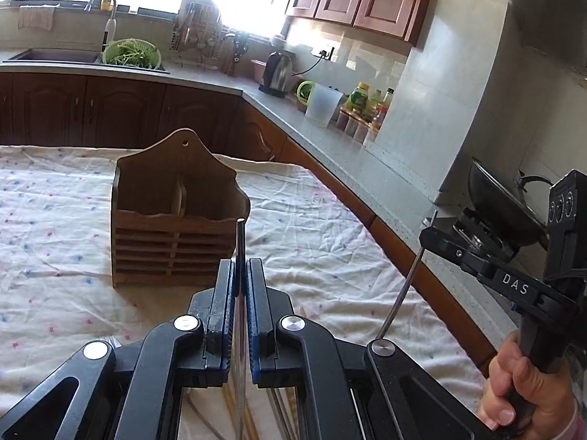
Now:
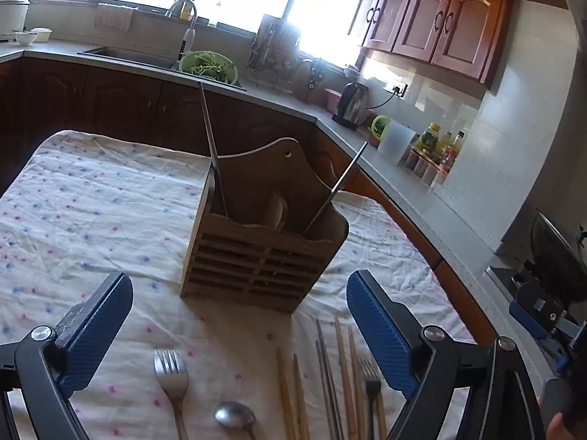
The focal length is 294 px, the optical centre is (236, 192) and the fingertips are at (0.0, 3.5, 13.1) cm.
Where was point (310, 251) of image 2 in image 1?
[216, 230]
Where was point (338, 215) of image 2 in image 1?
[240, 192]
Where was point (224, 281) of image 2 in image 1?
[147, 267]
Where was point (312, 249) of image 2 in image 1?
[218, 229]
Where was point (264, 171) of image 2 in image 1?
[166, 162]
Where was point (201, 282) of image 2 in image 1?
[128, 271]
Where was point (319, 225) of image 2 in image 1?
[223, 205]
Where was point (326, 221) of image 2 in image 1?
[229, 200]
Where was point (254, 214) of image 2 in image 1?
[162, 202]
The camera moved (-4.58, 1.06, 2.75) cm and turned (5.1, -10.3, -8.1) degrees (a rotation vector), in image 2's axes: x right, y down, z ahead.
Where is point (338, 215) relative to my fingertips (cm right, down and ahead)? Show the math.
Same point in image 1: (240, 192)
Lens distortion: too large to triangulate
Depth ≈ 29.5 cm
Right of the camera ≈ 10.7 cm
Down from the camera ≈ 2.4 cm
From the fingertips = (right, down, depth) - fingertips = (10.7, 2.4, 29.5) - (0.0, 3.5, 13.1) = (10.7, -1.1, 16.4) cm
Between the fingers? no
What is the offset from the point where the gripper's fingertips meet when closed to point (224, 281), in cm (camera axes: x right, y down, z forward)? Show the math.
Same point in image 1: (147, 267)
Lens distortion: too large to triangulate
Depth ≈ 29.8 cm
Right of the camera ≈ -1.2 cm
Down from the camera ≈ 9.3 cm
From the fingertips = (right, down, depth) - fingertips = (-1.2, 9.3, 29.8) - (0.0, 3.5, 13.1) = (-1.2, 5.8, 16.7) cm
Between the fingers? no
